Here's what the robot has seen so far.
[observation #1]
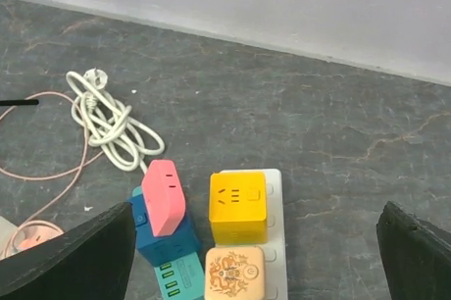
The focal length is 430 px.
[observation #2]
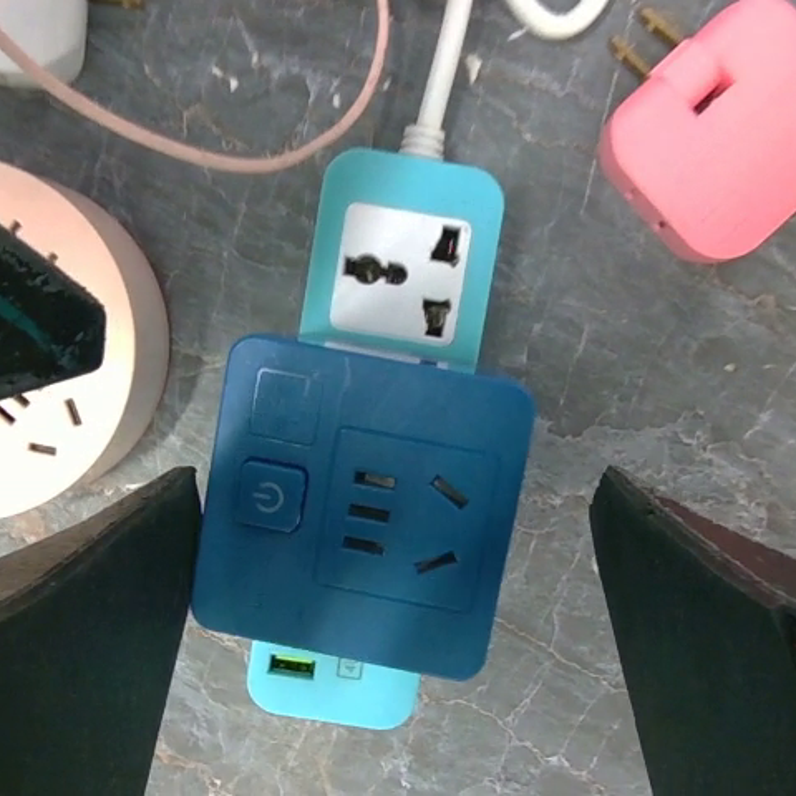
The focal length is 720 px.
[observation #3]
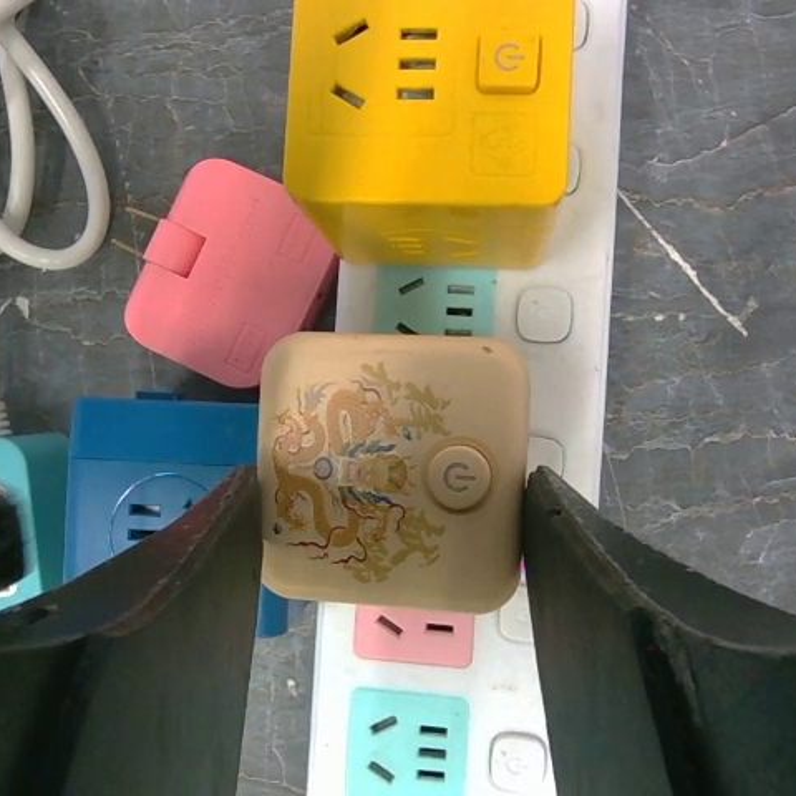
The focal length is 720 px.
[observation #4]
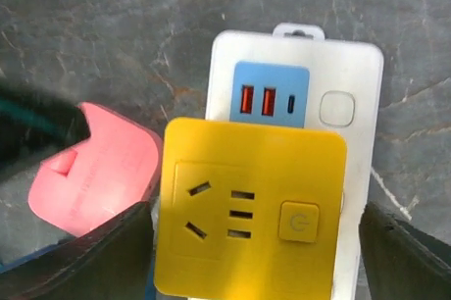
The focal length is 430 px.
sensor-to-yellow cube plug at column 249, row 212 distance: 13.8 centimetres
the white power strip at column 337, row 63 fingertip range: 8.1 centimetres
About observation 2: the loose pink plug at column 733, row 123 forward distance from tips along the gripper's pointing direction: 10.6 centimetres
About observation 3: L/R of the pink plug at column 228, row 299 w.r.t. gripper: left
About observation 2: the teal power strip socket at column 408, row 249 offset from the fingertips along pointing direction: 7.0 centimetres
